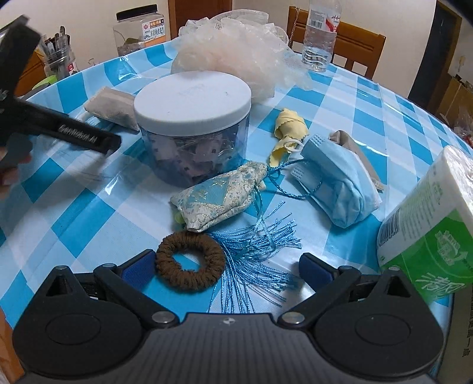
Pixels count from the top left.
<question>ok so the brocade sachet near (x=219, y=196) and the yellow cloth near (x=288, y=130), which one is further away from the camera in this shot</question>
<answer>the yellow cloth</answer>
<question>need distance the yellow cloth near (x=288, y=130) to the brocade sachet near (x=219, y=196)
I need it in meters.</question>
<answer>0.116 m</answer>
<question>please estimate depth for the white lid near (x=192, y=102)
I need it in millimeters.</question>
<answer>148 mm</answer>
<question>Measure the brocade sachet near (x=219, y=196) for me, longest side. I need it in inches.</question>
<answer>2.7 in</answer>
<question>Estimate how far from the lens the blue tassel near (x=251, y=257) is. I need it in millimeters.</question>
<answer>153 mm</answer>
